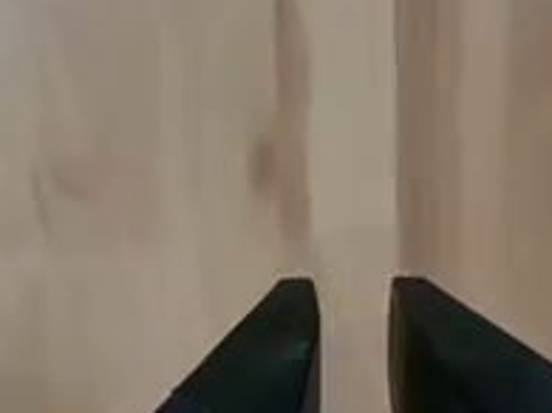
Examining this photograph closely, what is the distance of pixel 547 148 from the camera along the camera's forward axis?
1.243ft

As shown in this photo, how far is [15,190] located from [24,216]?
0.010m

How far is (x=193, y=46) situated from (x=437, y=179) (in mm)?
112

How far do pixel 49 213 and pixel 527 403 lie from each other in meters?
0.297

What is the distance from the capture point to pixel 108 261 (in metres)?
0.356

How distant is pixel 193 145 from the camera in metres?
0.352

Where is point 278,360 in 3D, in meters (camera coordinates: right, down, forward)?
(0.000, 0.013, 0.078)

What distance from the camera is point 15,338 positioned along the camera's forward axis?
35.7 centimetres

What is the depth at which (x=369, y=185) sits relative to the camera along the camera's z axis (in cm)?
36.9

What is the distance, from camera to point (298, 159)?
361 millimetres

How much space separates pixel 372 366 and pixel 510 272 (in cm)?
7.0

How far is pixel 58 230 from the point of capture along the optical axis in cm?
35.0

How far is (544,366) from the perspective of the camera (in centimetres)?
7.7

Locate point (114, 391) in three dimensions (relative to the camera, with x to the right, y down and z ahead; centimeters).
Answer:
(-6.4, 7.3, 36.9)

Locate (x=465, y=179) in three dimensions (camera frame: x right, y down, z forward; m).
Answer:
(0.078, -0.011, 0.376)

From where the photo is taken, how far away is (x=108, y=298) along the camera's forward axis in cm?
36.0

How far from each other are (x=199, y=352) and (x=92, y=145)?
9.4cm

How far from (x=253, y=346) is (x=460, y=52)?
0.300 metres
